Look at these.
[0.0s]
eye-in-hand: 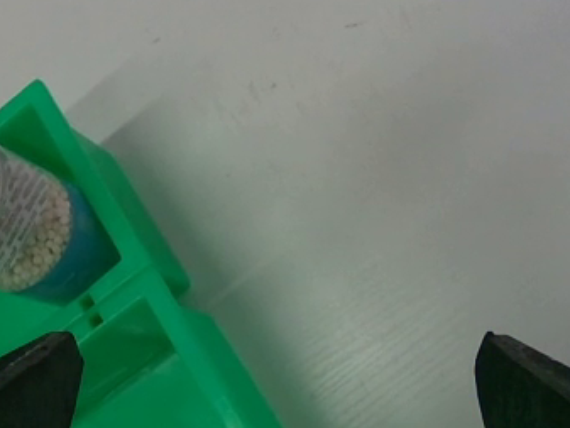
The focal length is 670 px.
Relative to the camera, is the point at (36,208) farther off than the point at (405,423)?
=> no
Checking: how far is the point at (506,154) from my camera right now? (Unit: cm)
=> about 34.1 centimetres
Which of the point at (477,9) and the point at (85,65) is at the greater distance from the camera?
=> the point at (85,65)
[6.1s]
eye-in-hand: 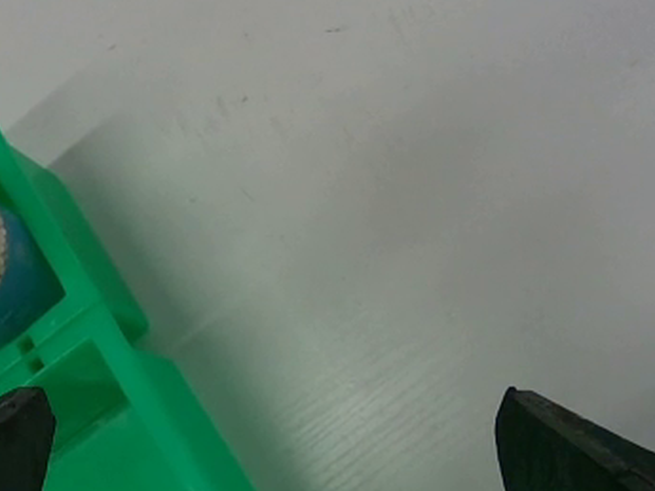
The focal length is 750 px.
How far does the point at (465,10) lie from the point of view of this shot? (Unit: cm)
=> about 36.8 centimetres
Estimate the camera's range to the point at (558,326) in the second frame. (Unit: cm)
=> about 32.0 centimetres
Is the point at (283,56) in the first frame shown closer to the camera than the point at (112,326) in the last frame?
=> no
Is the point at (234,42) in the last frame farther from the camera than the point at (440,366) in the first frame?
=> yes
